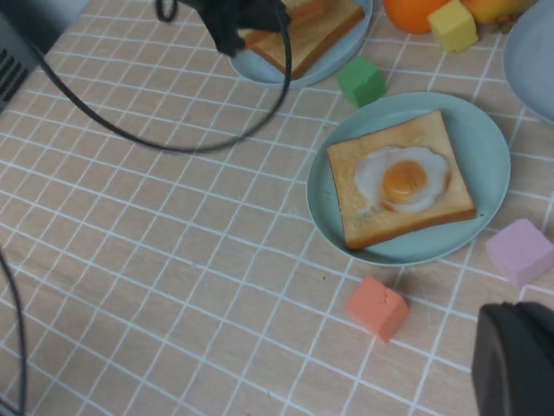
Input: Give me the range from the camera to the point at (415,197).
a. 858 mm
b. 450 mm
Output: b. 450 mm
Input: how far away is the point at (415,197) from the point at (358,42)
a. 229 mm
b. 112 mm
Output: a. 229 mm
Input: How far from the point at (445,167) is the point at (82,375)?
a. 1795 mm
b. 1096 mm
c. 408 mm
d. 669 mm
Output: c. 408 mm
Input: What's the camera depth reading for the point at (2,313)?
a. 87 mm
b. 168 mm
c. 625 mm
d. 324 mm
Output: c. 625 mm
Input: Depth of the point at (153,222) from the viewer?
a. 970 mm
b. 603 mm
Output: b. 603 mm
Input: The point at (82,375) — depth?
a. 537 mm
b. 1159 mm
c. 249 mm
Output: a. 537 mm
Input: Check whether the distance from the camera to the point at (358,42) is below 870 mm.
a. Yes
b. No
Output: a. Yes
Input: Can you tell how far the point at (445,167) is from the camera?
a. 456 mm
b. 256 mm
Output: a. 456 mm
